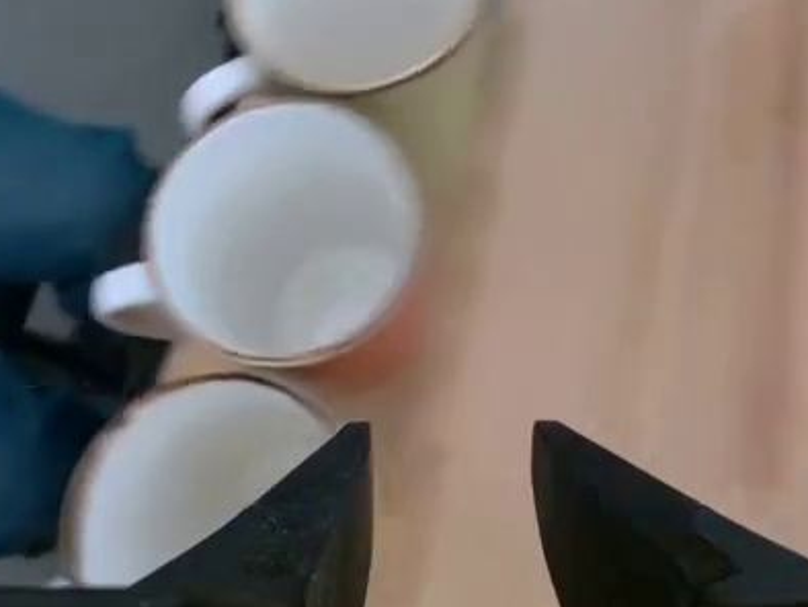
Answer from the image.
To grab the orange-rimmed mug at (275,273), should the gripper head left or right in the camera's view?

left

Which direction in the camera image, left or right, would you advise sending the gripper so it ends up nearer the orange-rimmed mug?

left

